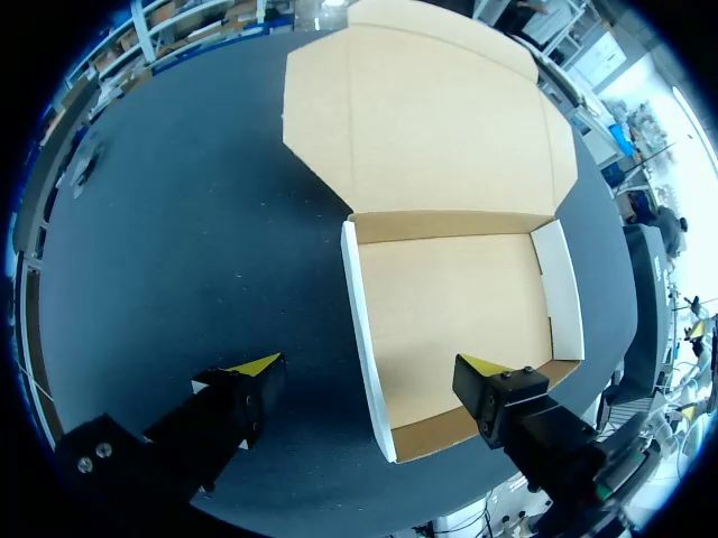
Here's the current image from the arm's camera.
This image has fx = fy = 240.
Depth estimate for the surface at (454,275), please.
18.0 cm
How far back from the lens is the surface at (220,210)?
15.4 cm
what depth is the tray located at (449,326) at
17.1 cm
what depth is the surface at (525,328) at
18.5 cm
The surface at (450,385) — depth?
16.2 cm
